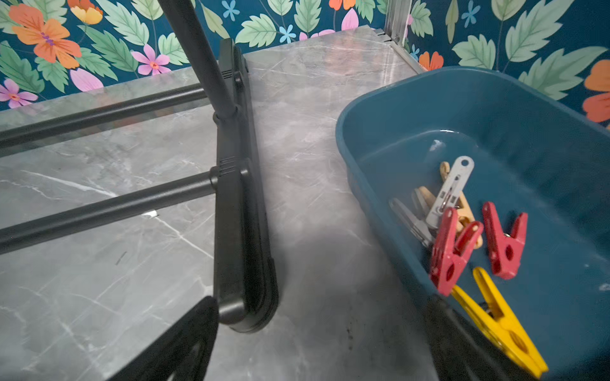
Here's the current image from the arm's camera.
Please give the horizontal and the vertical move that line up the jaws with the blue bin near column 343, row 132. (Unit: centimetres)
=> 2.1 centimeters right and 4.7 centimeters up.
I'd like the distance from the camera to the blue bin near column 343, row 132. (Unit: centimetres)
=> About 17.4 centimeters.
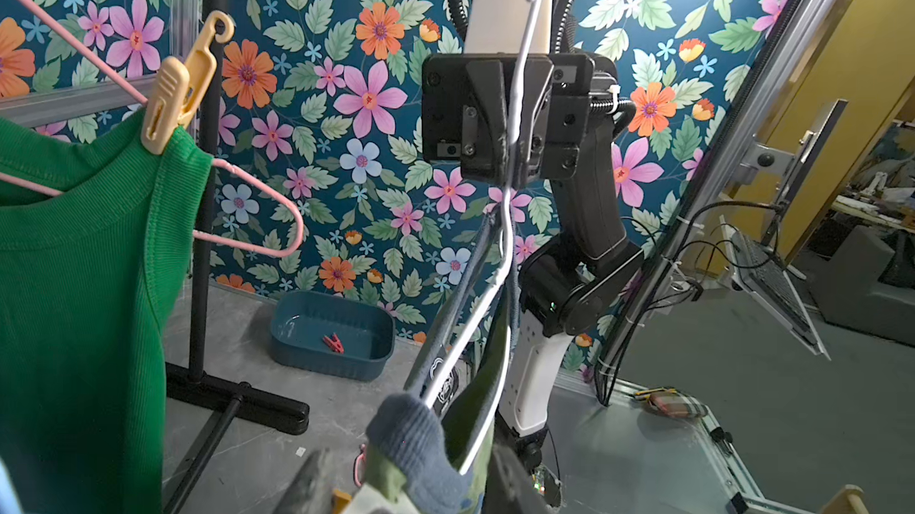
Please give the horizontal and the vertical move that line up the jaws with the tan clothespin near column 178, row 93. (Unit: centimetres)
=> 11.5 centimeters left and 5.2 centimeters up.
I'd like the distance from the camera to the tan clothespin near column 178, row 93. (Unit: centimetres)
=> About 20.3 centimeters.
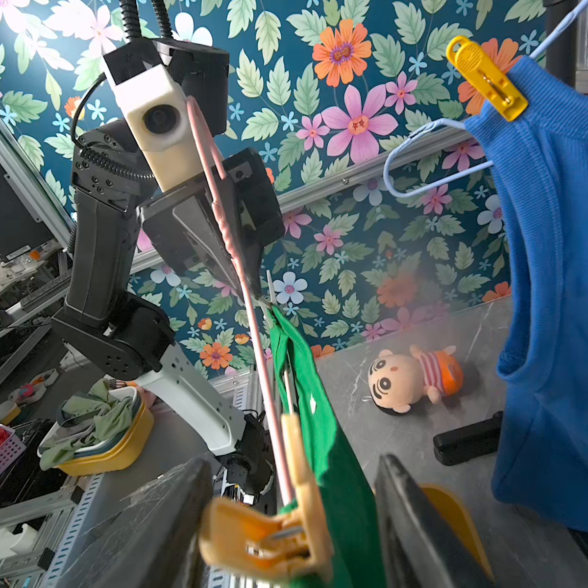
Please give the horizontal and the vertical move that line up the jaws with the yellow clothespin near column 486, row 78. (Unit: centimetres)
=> 11.3 centimeters right and 10.3 centimeters up.
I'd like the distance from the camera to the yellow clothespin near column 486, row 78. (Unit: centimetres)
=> About 18.8 centimeters.
